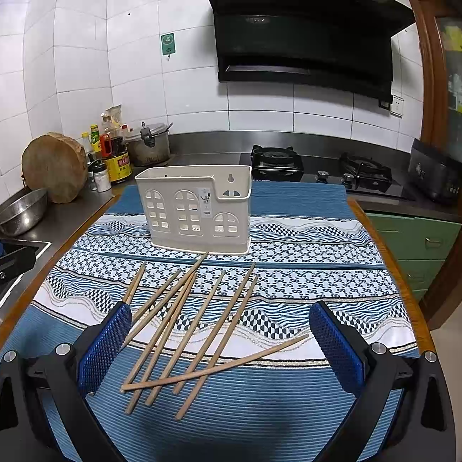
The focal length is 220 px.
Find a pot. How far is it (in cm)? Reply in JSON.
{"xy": [148, 145], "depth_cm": 83.7}
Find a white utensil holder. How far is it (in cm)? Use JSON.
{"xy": [196, 207], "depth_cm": 34.8}
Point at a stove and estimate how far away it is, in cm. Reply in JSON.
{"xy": [361, 175], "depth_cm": 74.5}
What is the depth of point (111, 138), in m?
0.729
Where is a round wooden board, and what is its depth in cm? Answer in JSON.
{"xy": [54, 161], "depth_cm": 61.8}
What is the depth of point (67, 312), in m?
0.295
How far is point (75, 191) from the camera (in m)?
0.697
